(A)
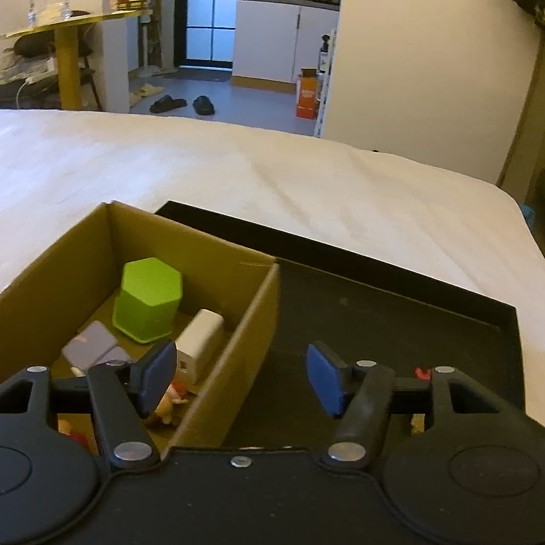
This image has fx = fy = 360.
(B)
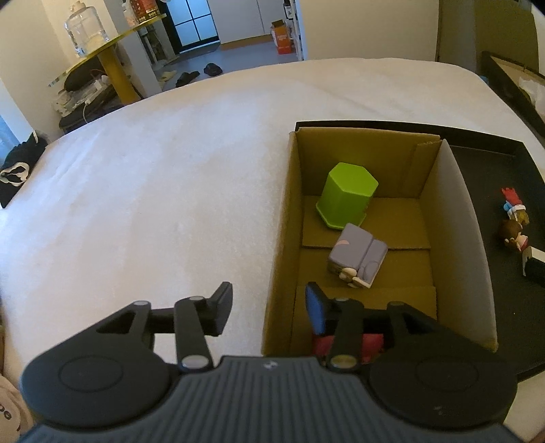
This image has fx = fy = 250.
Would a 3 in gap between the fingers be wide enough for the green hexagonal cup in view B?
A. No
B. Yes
B.
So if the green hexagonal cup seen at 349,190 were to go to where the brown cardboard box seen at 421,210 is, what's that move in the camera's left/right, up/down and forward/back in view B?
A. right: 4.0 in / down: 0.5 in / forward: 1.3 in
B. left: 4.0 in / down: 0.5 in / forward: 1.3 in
A.
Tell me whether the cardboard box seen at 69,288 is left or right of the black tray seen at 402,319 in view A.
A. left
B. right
A.
